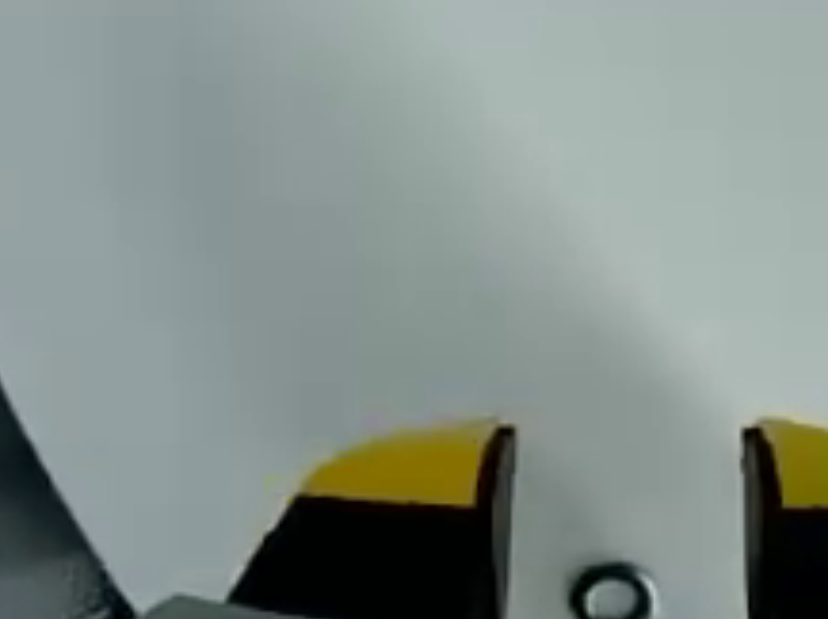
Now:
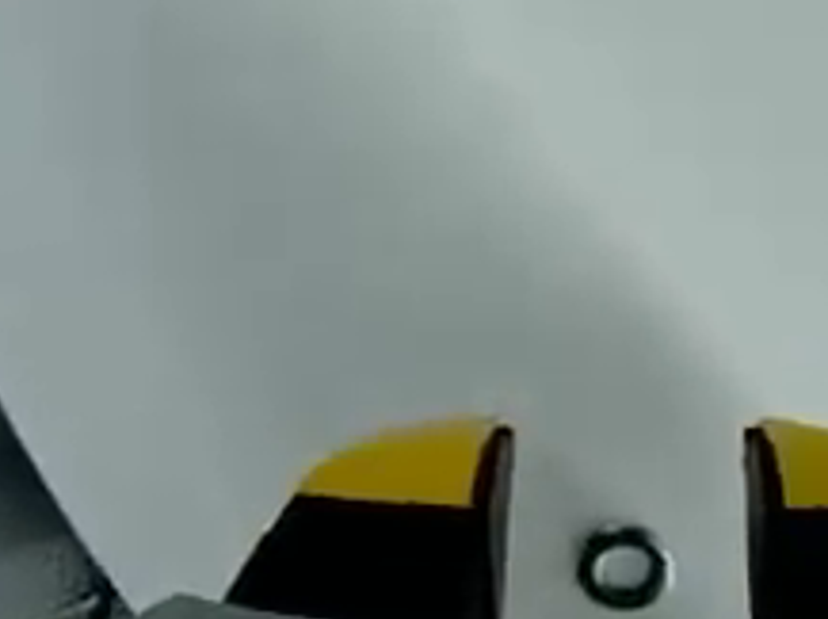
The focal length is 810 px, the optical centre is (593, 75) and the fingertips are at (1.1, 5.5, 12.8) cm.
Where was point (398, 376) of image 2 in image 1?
[398, 385]
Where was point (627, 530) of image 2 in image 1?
[615, 565]
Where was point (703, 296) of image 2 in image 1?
[697, 337]
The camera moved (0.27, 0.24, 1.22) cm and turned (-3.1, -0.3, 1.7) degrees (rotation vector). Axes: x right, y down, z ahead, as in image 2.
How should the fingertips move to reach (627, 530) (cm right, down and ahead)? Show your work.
Same point in image 1: (615, 565)
Lens distortion: too large to triangulate
Depth by eye ≈ 15.0 cm
Right of the camera ≈ 0.7 cm
Down from the camera ≈ 9.5 cm
From the fingertips = (right, down, depth) - fingertips = (0.7, 9.5, 15.0) - (1.1, 5.5, 12.8) = (-0.4, 4.0, 2.2) cm
Between the fingers? no
